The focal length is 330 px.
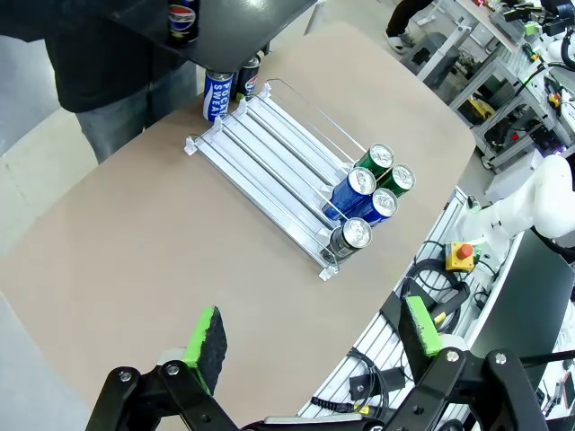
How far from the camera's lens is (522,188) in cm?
71.9

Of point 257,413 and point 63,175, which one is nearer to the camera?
point 257,413

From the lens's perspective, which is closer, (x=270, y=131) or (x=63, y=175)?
(x=270, y=131)

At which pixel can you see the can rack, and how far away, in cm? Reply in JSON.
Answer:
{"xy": [260, 148], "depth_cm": 66.3}

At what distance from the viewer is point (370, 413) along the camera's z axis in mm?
653

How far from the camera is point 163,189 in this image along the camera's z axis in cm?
58.4

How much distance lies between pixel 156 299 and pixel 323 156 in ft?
1.470

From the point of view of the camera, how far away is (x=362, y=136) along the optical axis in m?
0.756

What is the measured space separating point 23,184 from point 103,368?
4.594ft

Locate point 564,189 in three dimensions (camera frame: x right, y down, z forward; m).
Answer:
(0.644, -0.070, 0.555)

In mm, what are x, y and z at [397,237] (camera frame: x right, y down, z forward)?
(243, 38, 689)

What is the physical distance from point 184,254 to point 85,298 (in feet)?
0.659

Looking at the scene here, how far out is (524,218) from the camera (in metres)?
0.702

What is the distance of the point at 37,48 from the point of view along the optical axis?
1.542m

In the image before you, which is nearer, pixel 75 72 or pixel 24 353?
pixel 75 72

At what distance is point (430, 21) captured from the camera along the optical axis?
8.847ft

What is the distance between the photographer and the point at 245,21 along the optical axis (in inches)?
19.10

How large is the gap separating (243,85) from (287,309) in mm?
459
